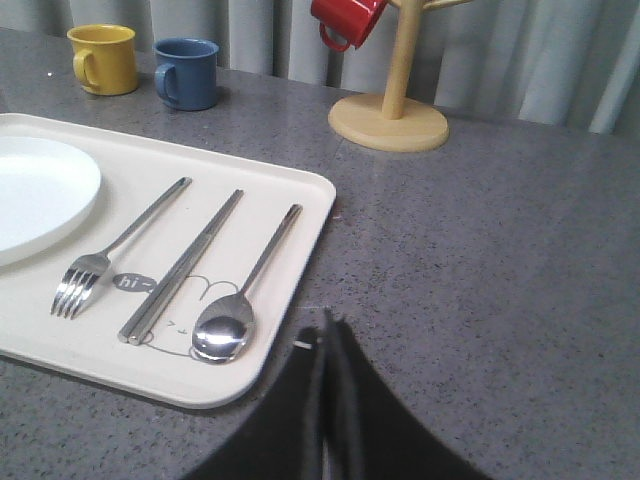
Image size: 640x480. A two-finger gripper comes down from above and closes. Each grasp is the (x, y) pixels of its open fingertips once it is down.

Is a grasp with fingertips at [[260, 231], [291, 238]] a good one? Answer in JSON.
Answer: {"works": false, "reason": "off_balance"}

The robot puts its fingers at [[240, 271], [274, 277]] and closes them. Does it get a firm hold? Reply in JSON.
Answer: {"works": true}

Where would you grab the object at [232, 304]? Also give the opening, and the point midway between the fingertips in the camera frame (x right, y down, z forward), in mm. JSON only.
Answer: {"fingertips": [[234, 278], [269, 288]], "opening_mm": 27, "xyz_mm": [-47, 40, 358]}

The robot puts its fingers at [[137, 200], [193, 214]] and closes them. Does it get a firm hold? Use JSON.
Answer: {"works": false, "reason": "off_balance"}

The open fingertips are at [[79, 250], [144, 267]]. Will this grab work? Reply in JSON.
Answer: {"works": true}

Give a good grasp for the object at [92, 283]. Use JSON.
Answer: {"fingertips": [[106, 240], [139, 248]]}

